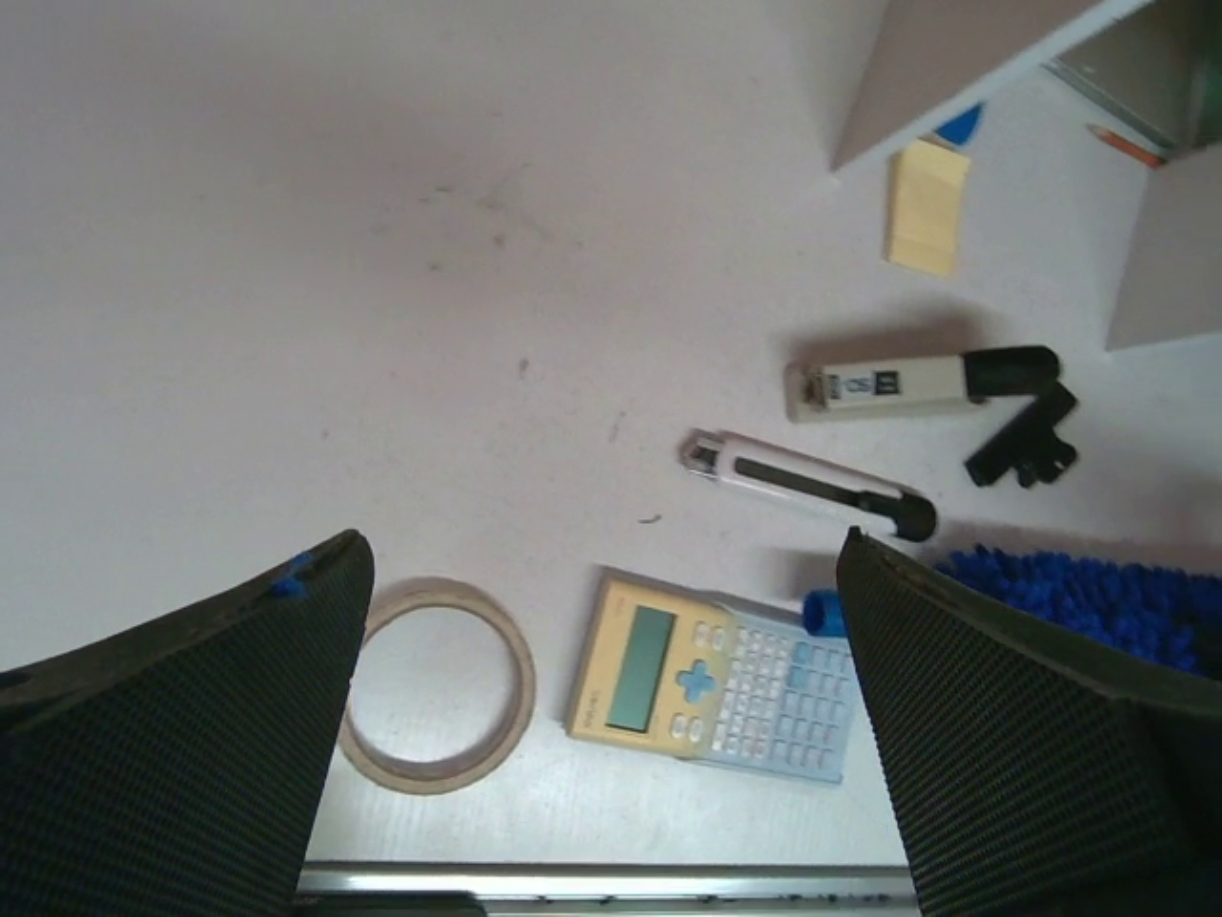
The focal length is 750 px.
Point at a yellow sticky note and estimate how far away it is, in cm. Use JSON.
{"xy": [930, 172], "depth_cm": 45.2}
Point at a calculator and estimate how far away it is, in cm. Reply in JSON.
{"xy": [694, 677], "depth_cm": 37.5}
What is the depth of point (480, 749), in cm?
35.2
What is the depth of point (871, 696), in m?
0.131
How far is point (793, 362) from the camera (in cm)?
42.3
